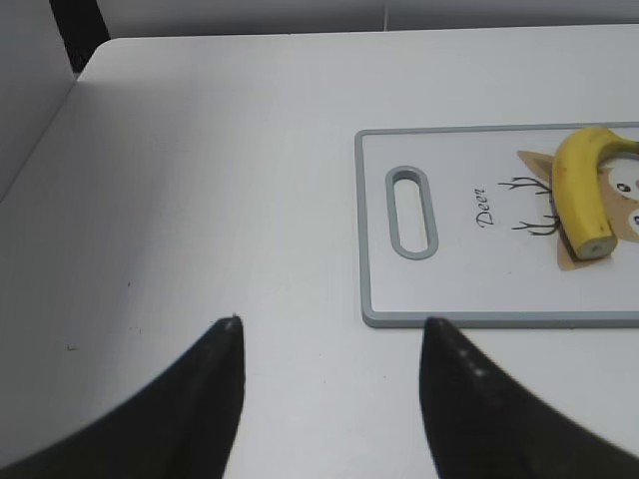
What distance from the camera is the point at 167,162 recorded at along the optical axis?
20.41 inches

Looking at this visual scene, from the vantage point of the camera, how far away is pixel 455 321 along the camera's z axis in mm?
379

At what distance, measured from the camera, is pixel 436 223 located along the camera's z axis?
1.449 ft

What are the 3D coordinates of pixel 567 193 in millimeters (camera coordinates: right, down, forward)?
(208, -26, 419)

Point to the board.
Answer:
(448, 280)

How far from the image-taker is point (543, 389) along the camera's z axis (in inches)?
13.66

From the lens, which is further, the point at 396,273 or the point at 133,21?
the point at 133,21

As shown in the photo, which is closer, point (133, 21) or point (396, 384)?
point (396, 384)

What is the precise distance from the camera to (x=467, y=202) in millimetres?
455

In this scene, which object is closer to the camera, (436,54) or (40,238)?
(40,238)

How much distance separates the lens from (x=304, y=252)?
433 mm

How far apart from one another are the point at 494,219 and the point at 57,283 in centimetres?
38.6

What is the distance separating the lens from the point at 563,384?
0.35 m

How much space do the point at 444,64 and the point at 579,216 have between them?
0.29 meters

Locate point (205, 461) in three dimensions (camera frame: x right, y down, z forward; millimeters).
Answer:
(-21, 43, 89)

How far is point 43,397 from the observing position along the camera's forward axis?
36.0 centimetres

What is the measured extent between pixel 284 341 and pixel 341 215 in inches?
5.38

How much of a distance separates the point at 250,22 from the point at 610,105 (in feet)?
1.56
